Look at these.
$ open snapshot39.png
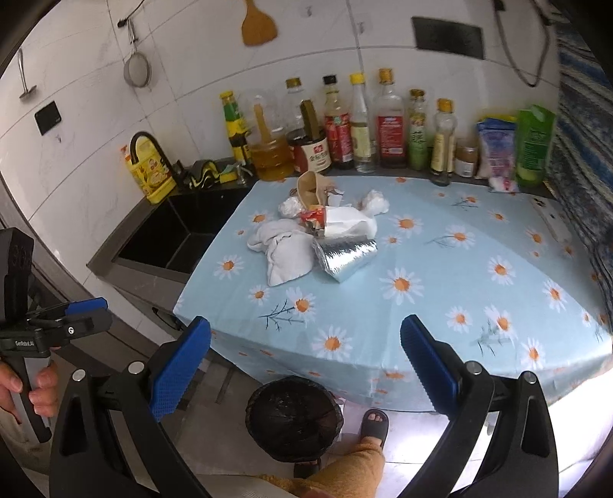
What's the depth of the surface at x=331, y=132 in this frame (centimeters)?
50.6 cm
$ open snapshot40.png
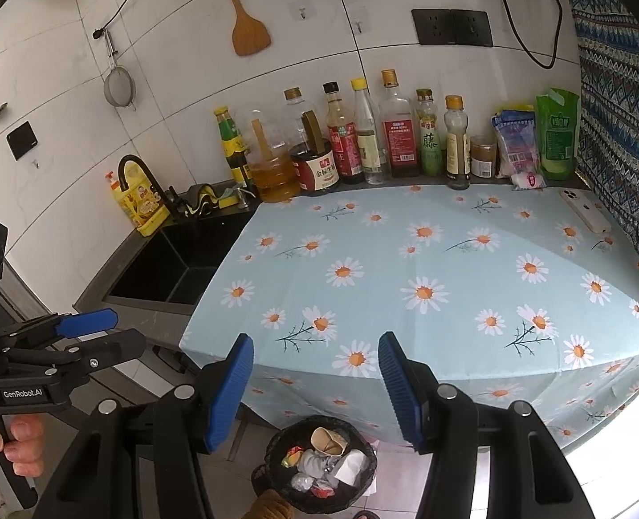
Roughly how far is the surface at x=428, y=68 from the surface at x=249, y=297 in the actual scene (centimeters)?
59.4 cm
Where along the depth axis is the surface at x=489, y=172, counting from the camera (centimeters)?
51.3 cm
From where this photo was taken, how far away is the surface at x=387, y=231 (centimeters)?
47.5 cm
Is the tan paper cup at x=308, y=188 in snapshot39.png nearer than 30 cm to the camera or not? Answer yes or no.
no
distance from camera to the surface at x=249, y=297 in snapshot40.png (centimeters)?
44.3 cm
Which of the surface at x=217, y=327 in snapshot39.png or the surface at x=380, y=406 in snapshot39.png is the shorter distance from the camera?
the surface at x=217, y=327 in snapshot39.png
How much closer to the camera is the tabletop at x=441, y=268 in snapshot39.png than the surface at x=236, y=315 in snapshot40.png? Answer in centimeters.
9.8 cm
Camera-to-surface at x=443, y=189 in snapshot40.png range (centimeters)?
52.9 cm
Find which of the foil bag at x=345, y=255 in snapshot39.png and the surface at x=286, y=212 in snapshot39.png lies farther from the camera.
the surface at x=286, y=212 in snapshot39.png
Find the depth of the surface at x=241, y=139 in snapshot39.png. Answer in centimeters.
58.3 cm
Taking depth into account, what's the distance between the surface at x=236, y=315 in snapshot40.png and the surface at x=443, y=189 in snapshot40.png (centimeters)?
47.7 cm
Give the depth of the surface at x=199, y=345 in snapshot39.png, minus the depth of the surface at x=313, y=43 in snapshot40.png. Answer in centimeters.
-37.4 cm
